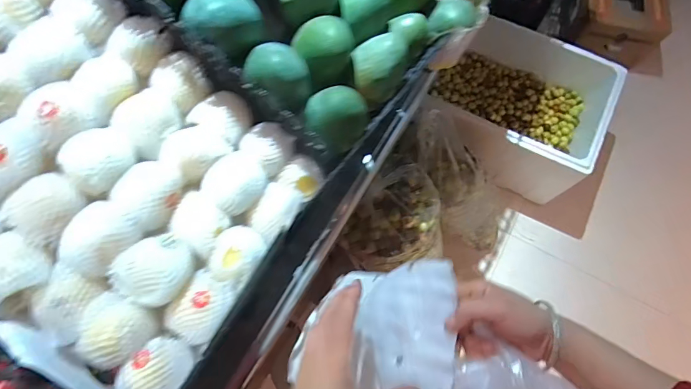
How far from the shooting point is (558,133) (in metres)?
1.337

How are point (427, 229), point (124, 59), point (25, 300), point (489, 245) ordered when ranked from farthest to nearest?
point (489, 245) → point (427, 229) → point (124, 59) → point (25, 300)

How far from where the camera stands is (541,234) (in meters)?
1.416

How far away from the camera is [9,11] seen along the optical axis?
1.418 feet

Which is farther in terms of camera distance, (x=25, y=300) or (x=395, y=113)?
(x=395, y=113)

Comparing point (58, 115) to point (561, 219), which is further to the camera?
point (561, 219)

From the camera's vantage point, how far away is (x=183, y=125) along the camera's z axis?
20.49 inches

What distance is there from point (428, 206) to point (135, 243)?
60.4 centimetres

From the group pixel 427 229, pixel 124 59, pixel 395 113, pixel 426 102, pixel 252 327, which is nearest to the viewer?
pixel 124 59

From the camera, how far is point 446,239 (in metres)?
1.270

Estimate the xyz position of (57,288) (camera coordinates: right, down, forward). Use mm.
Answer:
(-324, 105, 434)

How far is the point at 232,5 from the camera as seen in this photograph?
1.509ft

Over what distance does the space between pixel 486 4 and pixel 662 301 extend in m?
1.320

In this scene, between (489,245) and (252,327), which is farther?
(489,245)

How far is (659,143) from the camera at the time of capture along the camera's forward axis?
73.51 inches

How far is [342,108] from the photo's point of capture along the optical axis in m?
0.494

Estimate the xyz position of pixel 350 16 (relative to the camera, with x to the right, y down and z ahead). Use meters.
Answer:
(0.007, -0.261, 0.567)

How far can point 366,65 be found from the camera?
0.546m

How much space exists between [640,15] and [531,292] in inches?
45.82

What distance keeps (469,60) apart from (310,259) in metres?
1.134

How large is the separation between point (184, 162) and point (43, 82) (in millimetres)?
182

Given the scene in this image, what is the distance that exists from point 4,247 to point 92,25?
27.2 cm

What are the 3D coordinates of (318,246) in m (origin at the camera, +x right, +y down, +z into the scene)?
(-0.042, 0.080, 0.596)
